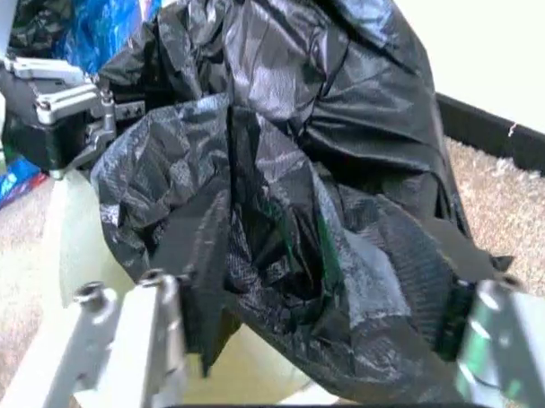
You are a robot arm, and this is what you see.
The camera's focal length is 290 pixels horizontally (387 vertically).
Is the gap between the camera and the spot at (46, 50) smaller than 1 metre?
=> Yes.
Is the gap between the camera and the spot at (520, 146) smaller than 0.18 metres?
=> No.
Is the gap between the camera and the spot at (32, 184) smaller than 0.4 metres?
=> No.
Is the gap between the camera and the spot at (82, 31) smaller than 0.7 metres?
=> Yes.
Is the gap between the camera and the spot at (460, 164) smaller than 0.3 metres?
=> No.
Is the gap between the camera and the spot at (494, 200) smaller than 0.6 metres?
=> Yes.
